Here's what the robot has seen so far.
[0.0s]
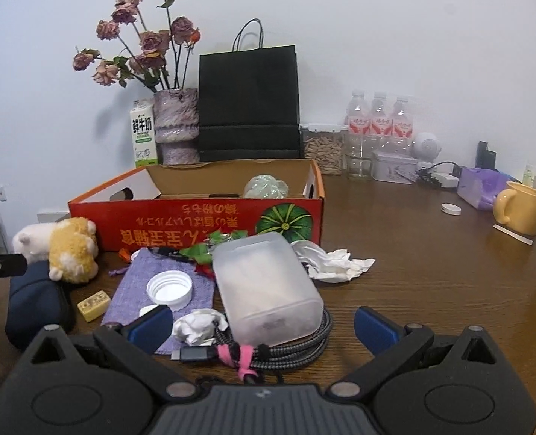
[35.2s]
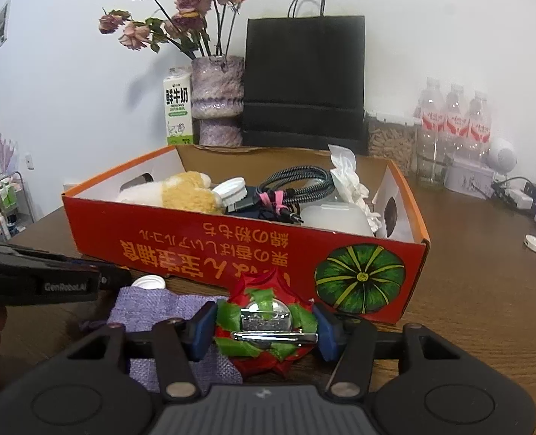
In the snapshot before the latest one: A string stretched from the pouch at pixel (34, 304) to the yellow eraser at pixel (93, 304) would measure 6 centimetres.
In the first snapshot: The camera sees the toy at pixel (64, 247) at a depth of 23 centimetres.
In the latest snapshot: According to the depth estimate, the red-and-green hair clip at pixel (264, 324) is 13 centimetres from the camera.
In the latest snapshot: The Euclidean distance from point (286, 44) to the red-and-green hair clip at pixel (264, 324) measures 55 centimetres.
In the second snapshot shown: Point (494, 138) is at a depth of 47 centimetres.
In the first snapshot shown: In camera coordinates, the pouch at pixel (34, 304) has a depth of 18 centimetres.
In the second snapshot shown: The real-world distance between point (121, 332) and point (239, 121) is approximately 61 centimetres.
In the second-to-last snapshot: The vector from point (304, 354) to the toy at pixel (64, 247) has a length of 25 centimetres.
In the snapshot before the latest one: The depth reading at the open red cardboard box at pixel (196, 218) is 29 centimetres.
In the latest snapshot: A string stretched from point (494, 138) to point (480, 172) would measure 15 centimetres.
